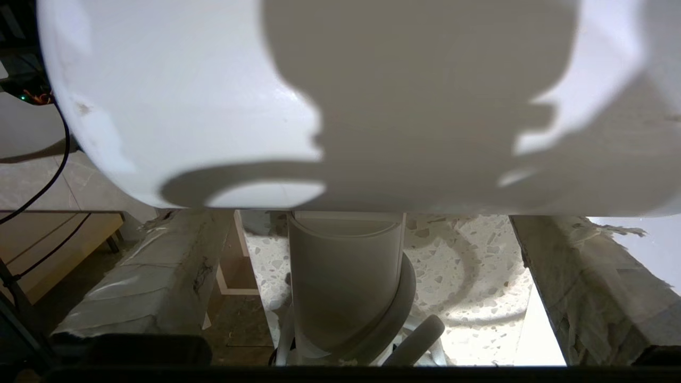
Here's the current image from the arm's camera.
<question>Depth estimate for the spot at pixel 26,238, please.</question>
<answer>Its depth is about 42.9 in.</answer>
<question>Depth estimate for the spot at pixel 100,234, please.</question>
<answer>Its depth is about 44.0 in.</answer>
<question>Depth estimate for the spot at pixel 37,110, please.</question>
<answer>Its depth is about 31.6 in.</answer>
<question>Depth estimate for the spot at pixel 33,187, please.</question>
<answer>Its depth is about 46.0 in.</answer>
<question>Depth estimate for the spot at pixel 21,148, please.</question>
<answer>Its depth is about 33.4 in.</answer>
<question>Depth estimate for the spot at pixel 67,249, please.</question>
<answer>Its depth is about 40.8 in.</answer>
